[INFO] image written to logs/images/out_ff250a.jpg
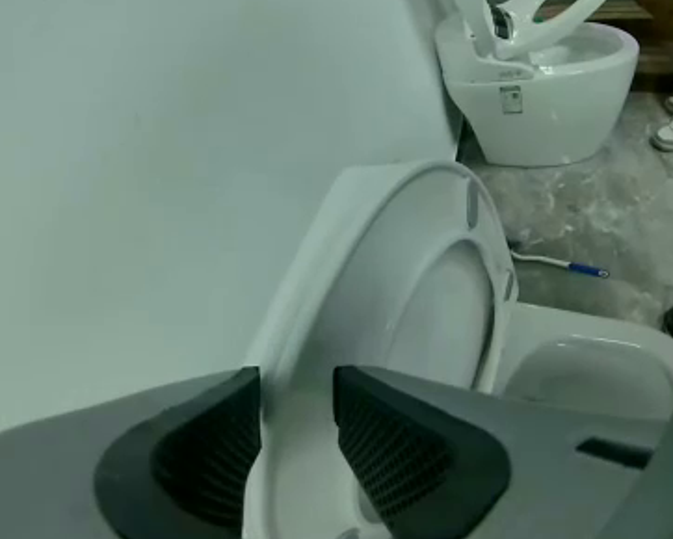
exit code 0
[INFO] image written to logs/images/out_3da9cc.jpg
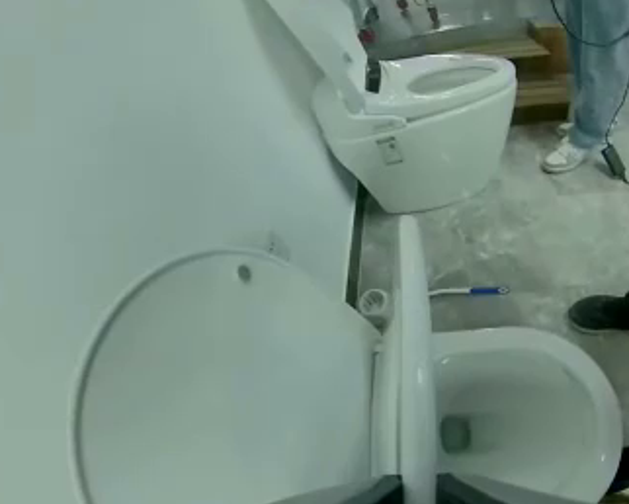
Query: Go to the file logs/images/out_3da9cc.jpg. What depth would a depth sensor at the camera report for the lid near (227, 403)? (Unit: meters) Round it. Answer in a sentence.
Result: Looking through the camera, the lid near (227, 403) is about 0.24 m away.
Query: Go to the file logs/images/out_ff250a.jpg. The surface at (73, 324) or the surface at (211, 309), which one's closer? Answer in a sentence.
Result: Looking at the surface at (211, 309) and the surface at (73, 324), the camera sits closer to the surface at (73, 324).
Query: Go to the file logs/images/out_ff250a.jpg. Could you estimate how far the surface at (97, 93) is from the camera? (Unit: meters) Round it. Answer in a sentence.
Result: Relative to the camera, the surface at (97, 93) sits at a depth of 0.16 m.
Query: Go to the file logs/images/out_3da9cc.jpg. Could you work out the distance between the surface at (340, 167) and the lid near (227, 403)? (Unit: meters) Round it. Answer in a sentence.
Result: From the surface at (340, 167) to the lid near (227, 403) it is 1.04 m.
